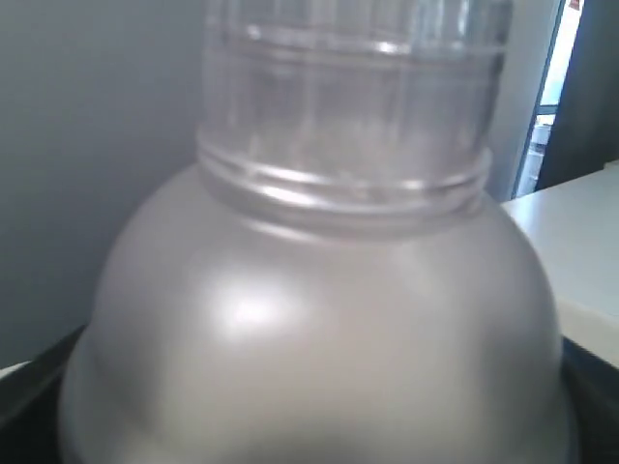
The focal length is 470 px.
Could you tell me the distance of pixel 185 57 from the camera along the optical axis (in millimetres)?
769

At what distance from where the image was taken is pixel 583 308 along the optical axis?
738 millimetres

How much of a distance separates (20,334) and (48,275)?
10.1 cm

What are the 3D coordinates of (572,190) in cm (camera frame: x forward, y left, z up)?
(150.9, -82.9, 6.1)

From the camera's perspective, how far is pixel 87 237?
2.520 feet

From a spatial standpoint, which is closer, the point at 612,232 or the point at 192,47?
the point at 192,47

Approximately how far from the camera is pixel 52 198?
720 mm

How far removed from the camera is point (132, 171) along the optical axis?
78.0 centimetres

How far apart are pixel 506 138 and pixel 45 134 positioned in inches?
65.18

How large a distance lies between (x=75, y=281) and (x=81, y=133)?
0.792ft

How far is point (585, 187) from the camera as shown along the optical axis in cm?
159.0

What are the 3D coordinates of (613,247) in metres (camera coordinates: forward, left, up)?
(1.022, -0.649, -0.080)

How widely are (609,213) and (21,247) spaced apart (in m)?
1.361

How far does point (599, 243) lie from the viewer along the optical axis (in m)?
1.043

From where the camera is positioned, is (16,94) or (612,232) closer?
(16,94)

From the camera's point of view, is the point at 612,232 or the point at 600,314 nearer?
the point at 600,314

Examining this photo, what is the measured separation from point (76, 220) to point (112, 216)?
5.3 cm

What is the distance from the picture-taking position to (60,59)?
67.0cm

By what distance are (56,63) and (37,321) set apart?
0.398 m

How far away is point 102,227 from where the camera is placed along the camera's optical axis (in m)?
0.777

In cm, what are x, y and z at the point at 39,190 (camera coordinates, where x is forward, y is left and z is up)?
(70.6, 39.4, 2.9)
